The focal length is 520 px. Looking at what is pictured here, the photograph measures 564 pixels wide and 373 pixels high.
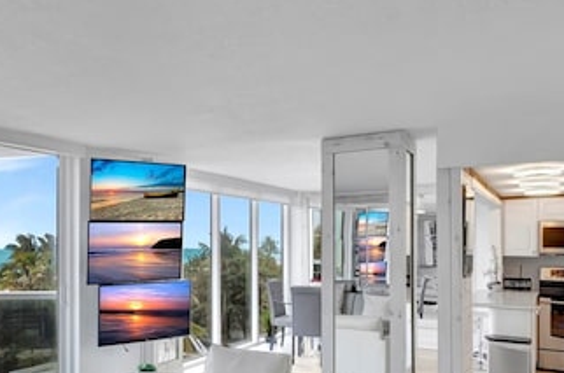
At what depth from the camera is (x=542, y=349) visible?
6523 millimetres

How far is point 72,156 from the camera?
15.0ft

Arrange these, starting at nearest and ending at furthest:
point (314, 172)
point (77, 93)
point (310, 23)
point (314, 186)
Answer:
point (310, 23) < point (77, 93) < point (314, 172) < point (314, 186)

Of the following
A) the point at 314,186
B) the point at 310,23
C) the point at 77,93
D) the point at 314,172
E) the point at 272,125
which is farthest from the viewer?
the point at 314,186

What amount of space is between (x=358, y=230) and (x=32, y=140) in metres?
2.80

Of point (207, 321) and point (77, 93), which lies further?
point (207, 321)

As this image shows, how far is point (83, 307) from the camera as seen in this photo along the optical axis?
4565 millimetres

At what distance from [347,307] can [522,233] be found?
3439 mm

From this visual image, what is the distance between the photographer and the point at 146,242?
466 cm

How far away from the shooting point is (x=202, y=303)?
256 inches

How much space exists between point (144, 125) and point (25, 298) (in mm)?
1806

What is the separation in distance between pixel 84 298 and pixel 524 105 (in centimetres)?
380

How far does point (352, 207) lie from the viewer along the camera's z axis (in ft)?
14.8

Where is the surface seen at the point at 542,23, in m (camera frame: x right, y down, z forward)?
(1.03, -0.64, 2.42)

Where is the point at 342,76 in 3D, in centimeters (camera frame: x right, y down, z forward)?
(30, -57, 300)

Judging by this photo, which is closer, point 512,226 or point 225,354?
point 225,354

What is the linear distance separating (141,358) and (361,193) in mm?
2596

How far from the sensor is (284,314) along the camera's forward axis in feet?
24.0

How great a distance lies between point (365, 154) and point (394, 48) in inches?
76.5

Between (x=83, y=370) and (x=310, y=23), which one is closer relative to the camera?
(x=310, y=23)

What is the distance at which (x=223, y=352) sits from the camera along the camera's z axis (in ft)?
11.2

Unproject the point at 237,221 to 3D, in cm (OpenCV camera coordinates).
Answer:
(-65, 50, 728)

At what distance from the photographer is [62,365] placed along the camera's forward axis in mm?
4391
